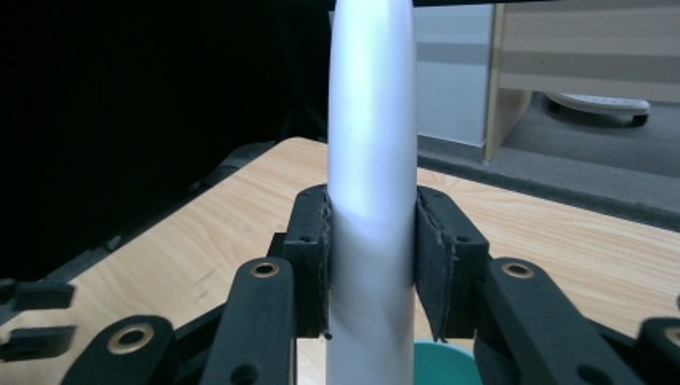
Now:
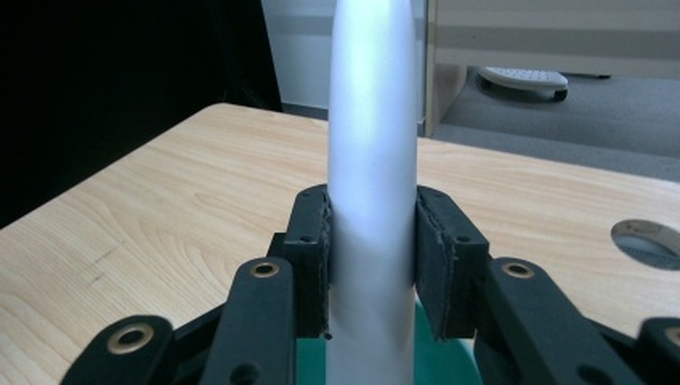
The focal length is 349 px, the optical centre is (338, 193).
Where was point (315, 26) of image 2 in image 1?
hidden
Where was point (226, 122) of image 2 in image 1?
[302, 157]
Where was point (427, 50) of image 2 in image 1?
[490, 75]
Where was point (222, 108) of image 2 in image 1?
[298, 142]
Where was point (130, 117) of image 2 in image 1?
[210, 136]
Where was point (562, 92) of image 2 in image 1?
[641, 116]
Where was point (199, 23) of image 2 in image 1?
[273, 51]
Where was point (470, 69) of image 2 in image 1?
[536, 93]
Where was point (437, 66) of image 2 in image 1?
[500, 91]
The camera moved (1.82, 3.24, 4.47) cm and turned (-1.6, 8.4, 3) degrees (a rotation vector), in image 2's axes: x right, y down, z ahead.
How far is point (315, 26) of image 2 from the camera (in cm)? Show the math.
Same point in image 1: hidden, so can't triangulate
Depth by eye ≈ 124.6 cm
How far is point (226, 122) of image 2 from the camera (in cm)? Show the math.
Same point in image 1: (302, 157)
Lens distortion: small
Without the rotation = (302, 157) rotated by (1.6, -8.4, -3) degrees = (247, 149)
Shift in y = 149 − 122 = 27 px
Pixels from centre = 149 − 193 = -44 px
Depth = (focal length × move down − pixels from centre × move ahead) ÷ shift = (349 × 3.24 − (-44) × 4.47) ÷ 27 = (1130.76 − (-196.68)) ÷ 27 = 1327.44 ÷ 27 = 49.2 cm
